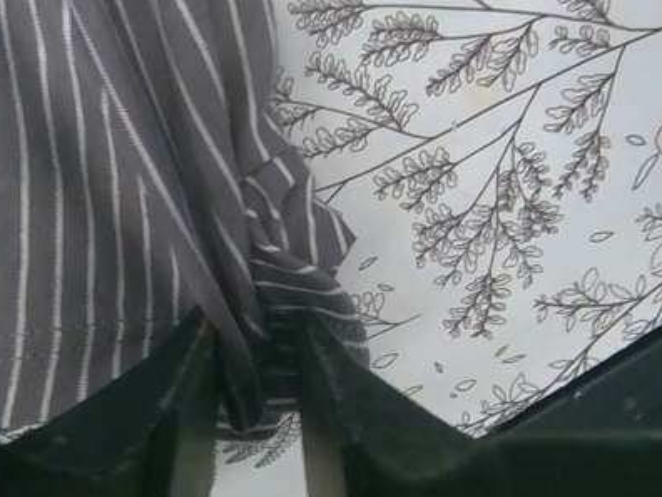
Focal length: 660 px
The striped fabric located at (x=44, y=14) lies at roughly 0.148 meters from the camera.
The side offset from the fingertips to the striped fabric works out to 0.049 meters to the left.
